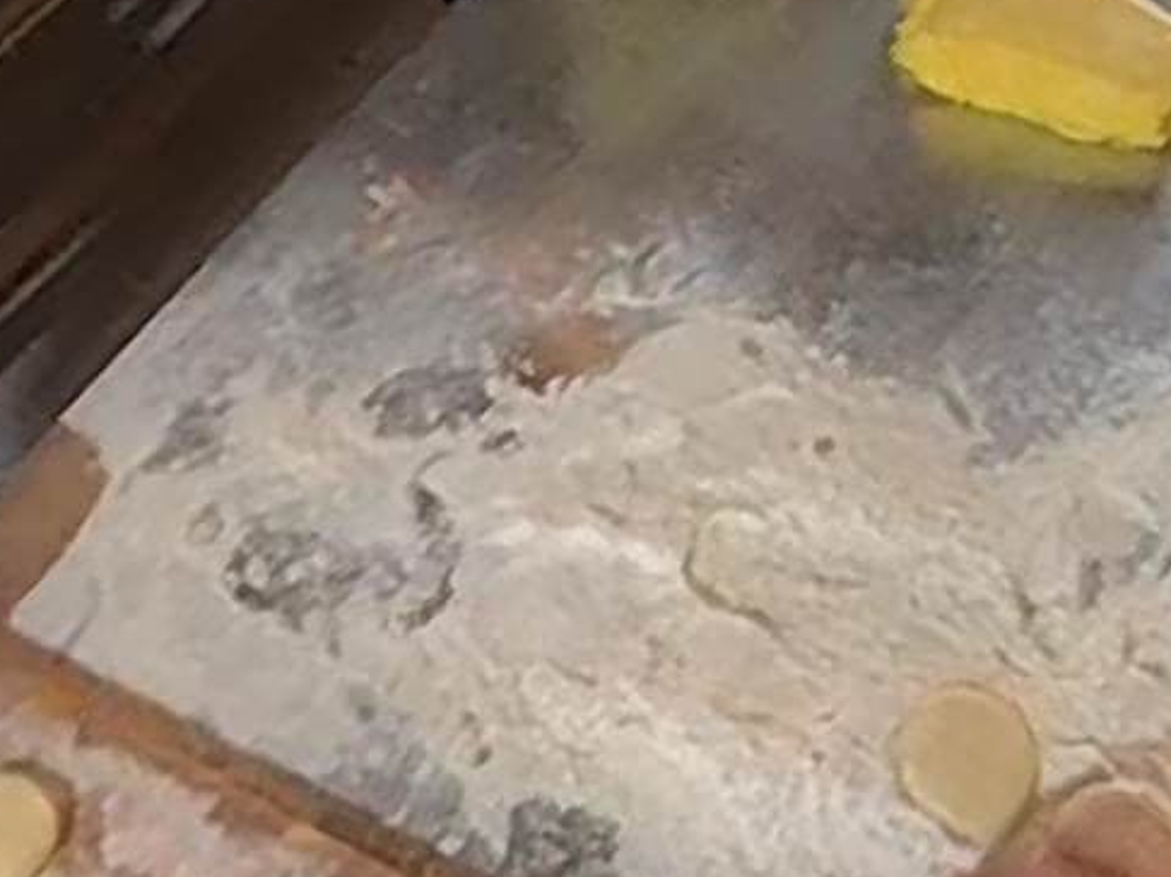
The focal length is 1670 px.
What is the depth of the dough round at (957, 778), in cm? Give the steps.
Edge pixels: (973, 684), (973, 847)
Physical size: about 5.7 cm
Size in pixels = 847 - 684 = 163 px
Distance from the camera = focal length * physical size / size in pixels = 1670 * 5.7 / 163 = 58.4 cm
